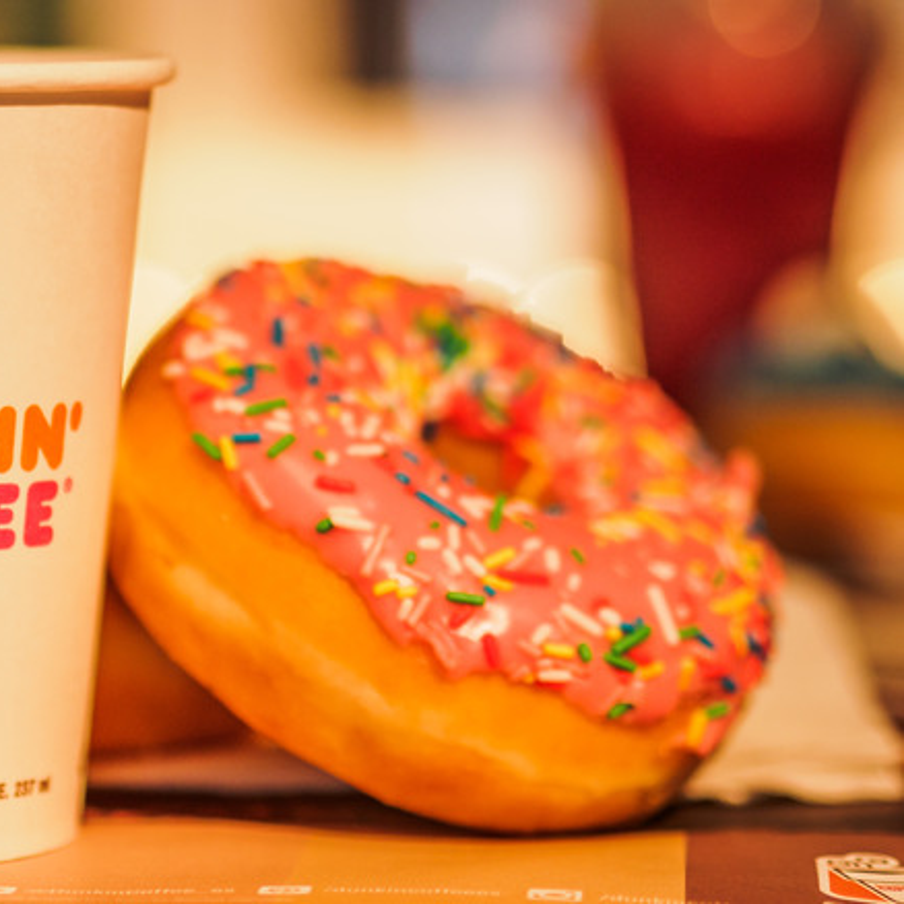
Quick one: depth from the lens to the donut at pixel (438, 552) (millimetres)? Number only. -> 336
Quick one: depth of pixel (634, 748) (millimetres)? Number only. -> 342
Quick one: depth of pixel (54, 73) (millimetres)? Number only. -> 307
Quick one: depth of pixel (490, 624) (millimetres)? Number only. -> 333
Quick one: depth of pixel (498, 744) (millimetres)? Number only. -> 335
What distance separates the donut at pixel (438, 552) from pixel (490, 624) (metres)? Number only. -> 0.011
